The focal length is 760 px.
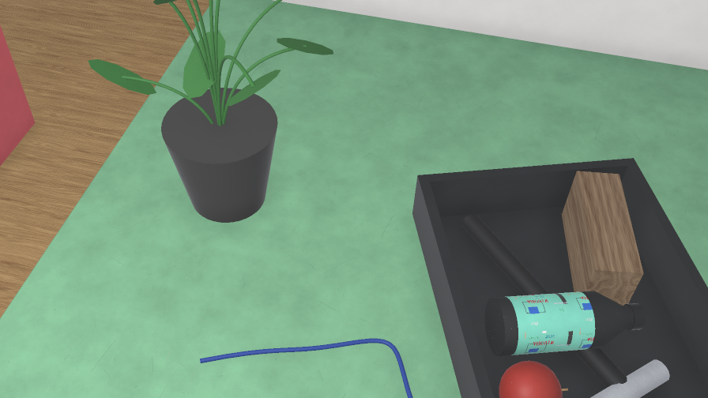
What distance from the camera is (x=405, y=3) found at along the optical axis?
134.4 centimetres

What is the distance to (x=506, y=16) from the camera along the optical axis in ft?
4.322

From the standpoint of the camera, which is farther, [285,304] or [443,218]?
[443,218]

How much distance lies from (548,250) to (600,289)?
11.5 centimetres

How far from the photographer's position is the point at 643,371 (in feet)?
2.811

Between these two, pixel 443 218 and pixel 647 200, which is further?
pixel 443 218

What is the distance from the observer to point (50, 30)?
8.724 ft

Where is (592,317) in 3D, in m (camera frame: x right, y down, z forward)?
(0.261, 0.129, 0.832)

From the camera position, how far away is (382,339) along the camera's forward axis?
2.978 feet

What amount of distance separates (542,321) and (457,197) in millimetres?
246

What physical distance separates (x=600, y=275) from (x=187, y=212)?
1.772 feet

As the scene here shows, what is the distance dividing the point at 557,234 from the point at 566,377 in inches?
8.66

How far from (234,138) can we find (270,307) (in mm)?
214

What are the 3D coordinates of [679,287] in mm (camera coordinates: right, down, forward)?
(394, 107, 920)

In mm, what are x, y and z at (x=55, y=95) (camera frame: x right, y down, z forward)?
(-949, -328, 2417)

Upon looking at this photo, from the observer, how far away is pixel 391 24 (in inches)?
53.61

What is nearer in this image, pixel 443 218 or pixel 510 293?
pixel 510 293

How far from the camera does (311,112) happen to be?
1.189 metres

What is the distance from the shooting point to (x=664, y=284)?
37.49 inches

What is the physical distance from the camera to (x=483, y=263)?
0.989 meters

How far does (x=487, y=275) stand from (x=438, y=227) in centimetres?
10.1
